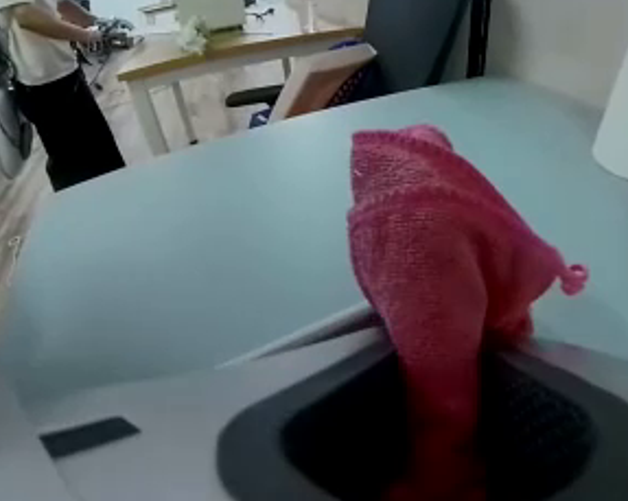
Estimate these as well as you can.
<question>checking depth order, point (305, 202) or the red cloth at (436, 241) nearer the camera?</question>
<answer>the red cloth at (436, 241)</answer>
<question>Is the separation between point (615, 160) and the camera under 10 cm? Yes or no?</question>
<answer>no</answer>
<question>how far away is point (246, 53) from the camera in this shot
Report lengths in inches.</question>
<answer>about 37 in</answer>
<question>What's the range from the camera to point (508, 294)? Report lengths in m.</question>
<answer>about 0.09 m</answer>
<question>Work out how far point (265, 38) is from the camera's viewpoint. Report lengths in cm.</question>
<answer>about 96 cm</answer>
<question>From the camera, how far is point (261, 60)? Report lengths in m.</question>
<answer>about 0.97 m</answer>
